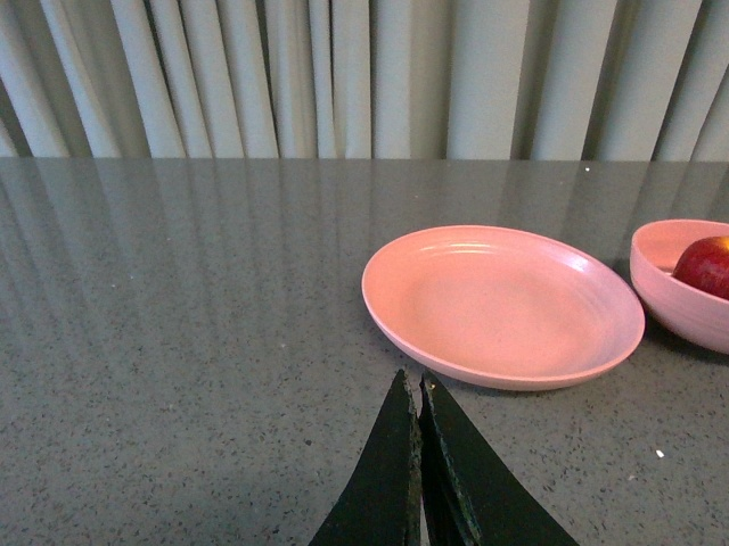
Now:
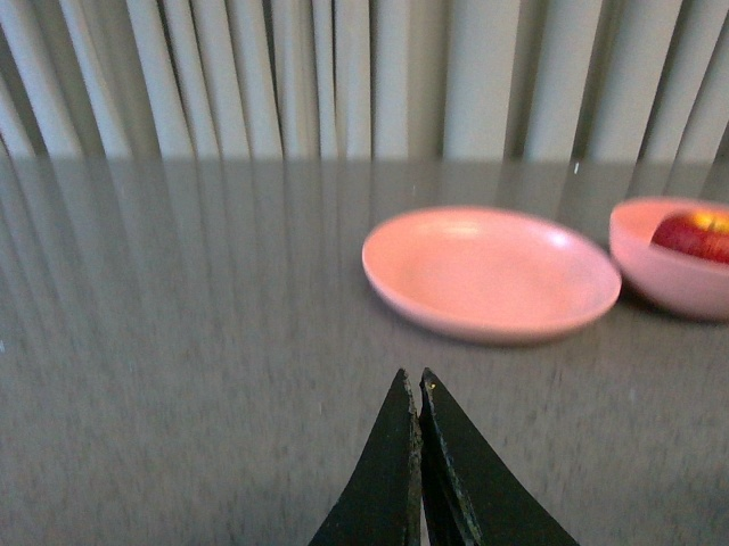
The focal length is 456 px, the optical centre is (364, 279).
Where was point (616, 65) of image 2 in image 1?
[631, 61]
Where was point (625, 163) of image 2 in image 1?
[638, 163]
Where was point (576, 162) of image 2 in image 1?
[587, 161]
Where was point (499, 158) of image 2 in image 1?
[506, 158]
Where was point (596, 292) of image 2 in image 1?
[617, 331]
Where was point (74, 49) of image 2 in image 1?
[55, 44]
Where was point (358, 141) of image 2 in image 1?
[357, 140]
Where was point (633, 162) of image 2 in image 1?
[647, 162]
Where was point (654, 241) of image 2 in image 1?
[680, 270]
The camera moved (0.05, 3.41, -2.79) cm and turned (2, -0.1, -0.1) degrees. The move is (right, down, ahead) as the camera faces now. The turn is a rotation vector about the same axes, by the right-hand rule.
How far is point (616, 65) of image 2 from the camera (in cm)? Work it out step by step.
In image 1: (631, 61)
Lens distortion: small
Without the rotation = (631, 61) rotated by (-2, 0.1, 0.1) degrees = (628, 80)
Parallax in y = 80 - 65 = 15 px
Pixels from centre = 80 - 279 = -199 px
Depth = (focal length * move down - pixels from centre * move ahead) / parallax = (456 * 3.41 - (-199) * (-2.79)) / 15 = (1554.96 - 555.21) / 15 = 999.75 / 15 = 66.7 cm
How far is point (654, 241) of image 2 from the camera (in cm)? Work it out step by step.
In image 1: (680, 270)
Lens distortion: small
Without the rotation = (680, 270) rotated by (-2, 0.1, 0.1) degrees = (681, 286)
Parallax in y = 286 - 241 = 45 px
Pixels from centre = 286 - 279 = 7 px
Depth = (focal length * move down - pixels from centre * move ahead) / parallax = (456 * 3.41 - 7 * (-2.79)) / 45 = (1554.96 - (-19.53)) / 45 = 1574.49 / 45 = 35.0 cm
